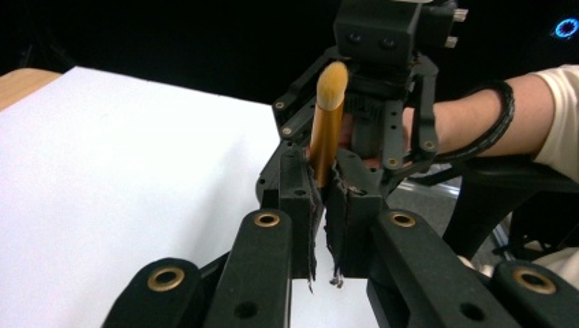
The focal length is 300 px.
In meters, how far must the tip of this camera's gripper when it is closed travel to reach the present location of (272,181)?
0.041

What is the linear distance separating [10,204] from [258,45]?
3.254ft

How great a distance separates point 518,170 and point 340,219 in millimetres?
364

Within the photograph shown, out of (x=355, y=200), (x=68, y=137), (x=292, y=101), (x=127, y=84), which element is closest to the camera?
(x=355, y=200)

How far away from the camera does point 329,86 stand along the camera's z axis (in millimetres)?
80

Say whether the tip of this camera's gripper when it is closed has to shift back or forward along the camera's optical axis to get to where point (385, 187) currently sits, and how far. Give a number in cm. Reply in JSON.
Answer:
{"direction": "forward", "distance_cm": 4.1}

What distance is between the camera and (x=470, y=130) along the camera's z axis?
0.306m

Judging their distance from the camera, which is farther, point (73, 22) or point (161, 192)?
point (73, 22)

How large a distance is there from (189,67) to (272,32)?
15.13 inches

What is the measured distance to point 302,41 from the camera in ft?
3.630

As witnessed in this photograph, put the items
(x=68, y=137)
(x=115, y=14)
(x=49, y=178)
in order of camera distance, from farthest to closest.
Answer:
1. (x=115, y=14)
2. (x=68, y=137)
3. (x=49, y=178)

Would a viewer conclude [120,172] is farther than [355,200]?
Yes

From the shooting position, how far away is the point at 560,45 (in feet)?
3.069

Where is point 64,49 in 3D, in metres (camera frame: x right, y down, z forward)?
(-0.946, -0.482, 1.238)

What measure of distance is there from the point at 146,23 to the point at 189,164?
1.024m

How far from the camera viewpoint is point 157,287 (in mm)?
52

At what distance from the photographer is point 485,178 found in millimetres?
342

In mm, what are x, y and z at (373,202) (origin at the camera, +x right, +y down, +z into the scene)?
(21, 10, 76)

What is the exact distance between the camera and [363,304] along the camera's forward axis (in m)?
0.283

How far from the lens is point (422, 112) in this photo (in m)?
0.168

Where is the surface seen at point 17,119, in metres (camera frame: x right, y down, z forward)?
(-0.358, -0.059, 0.387)

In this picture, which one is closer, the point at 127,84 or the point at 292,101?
the point at 292,101

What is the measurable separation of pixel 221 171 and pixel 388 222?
33.3 cm

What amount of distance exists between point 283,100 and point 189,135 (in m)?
0.272

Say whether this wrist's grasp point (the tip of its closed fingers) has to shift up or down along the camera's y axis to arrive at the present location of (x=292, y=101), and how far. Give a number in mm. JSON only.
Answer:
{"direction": "up", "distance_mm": 48}

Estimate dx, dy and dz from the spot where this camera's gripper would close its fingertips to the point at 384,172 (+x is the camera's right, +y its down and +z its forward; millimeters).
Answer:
(39, -3, 38)

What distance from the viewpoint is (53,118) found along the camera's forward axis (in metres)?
0.402
